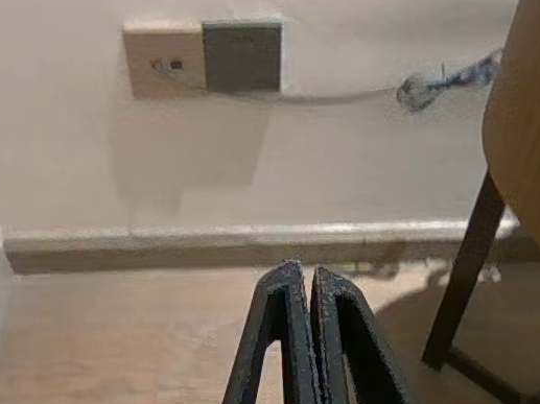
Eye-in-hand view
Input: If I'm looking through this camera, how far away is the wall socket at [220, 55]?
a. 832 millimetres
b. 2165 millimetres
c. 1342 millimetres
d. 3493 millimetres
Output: a.
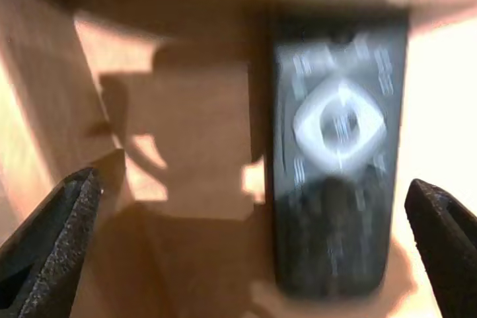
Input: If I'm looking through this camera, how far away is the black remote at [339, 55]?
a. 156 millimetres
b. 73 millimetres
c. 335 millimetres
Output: a.
